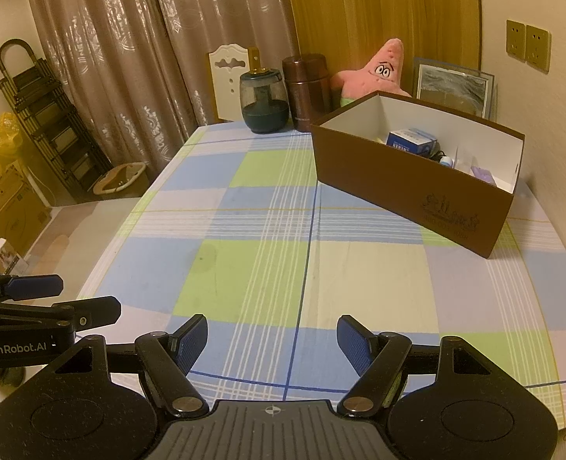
### between the blue-and-white carton @ (409, 139) and the brown box @ (409, 183) which is further from camera
[a] the brown box [b] the blue-and-white carton
b

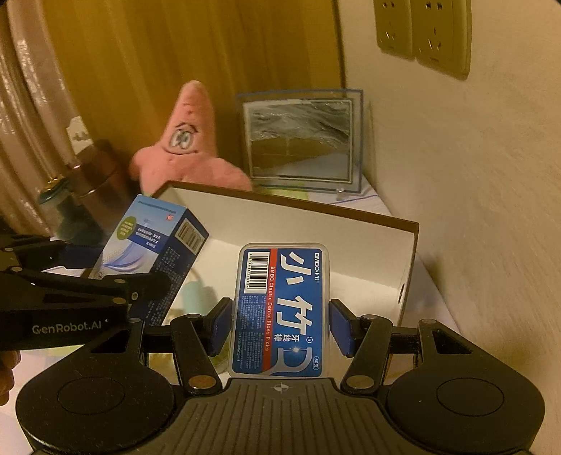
### between the point at (99, 195) and the floss pick case @ (283, 307) which is further from camera
[a] the point at (99, 195) [b] the floss pick case @ (283, 307)
a

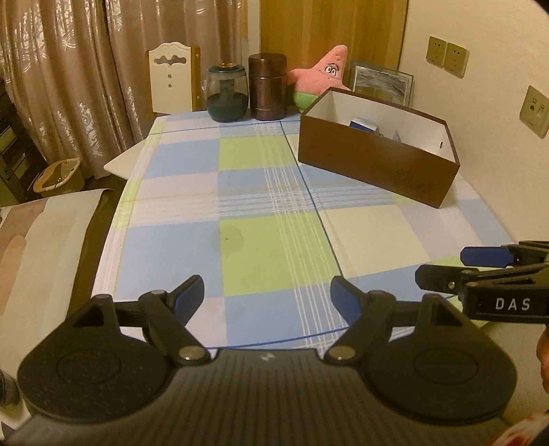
### between the desk @ (275, 213) and the point at (106, 288) which is further from camera
[a] the point at (106, 288) [b] the desk @ (275, 213)
b

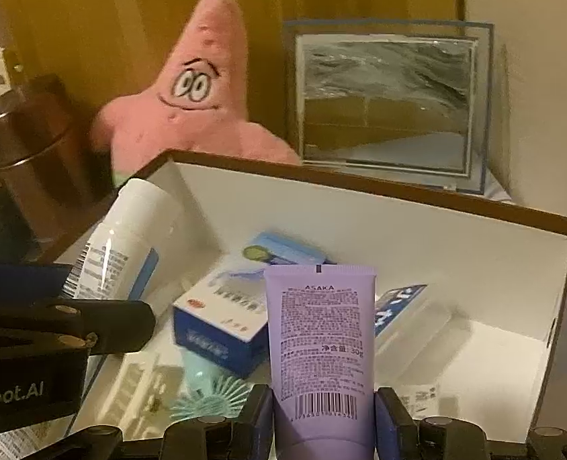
### between the purple tube @ (323, 352) and the box @ (459, 245) which is further from camera
[a] the purple tube [b] the box
b

